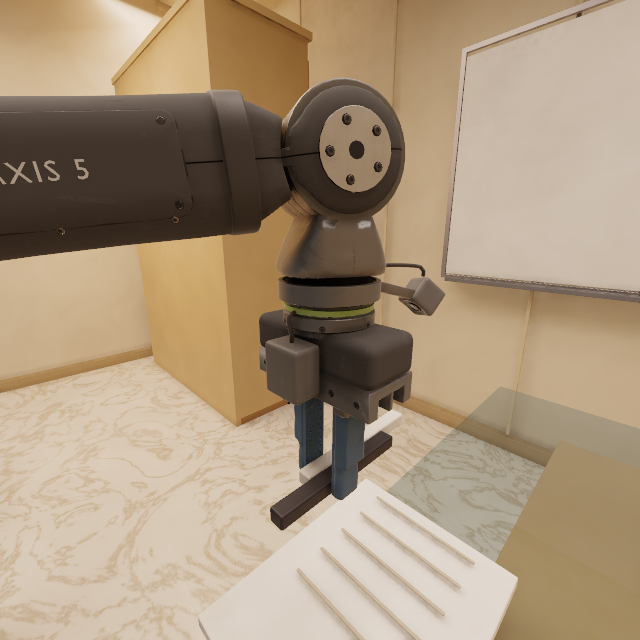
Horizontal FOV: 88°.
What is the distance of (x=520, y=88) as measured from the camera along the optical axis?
1.454m

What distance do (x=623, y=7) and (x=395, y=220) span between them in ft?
3.979

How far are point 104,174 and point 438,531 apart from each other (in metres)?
0.514

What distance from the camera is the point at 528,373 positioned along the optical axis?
1.730m

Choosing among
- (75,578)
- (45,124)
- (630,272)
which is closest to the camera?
(45,124)

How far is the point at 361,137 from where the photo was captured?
171mm

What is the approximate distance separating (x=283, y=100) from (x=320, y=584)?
2.140 m

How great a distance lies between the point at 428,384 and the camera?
2171 millimetres

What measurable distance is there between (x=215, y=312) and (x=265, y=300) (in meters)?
0.304

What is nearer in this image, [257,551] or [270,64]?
[257,551]

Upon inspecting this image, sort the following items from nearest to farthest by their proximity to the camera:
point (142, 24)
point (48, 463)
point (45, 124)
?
1. point (45, 124)
2. point (48, 463)
3. point (142, 24)

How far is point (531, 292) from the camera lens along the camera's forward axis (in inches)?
63.22

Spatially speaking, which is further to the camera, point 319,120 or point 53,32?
point 53,32

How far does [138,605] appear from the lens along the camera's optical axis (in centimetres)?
108.6

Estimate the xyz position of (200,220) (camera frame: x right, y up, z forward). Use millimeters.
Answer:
(-61, 51, 169)

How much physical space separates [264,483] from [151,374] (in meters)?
1.705

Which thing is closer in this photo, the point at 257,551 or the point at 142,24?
the point at 257,551

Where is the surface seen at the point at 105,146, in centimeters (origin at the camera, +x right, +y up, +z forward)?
(-9.4, 7.6, 14.5)

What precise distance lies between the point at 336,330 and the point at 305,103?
0.401 feet

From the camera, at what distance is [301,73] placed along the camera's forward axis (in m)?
1.904

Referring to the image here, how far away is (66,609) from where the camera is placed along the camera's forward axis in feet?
3.527

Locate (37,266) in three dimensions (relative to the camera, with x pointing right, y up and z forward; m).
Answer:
(-2.175, 0.412, 2.549)

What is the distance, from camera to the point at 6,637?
3.286 ft
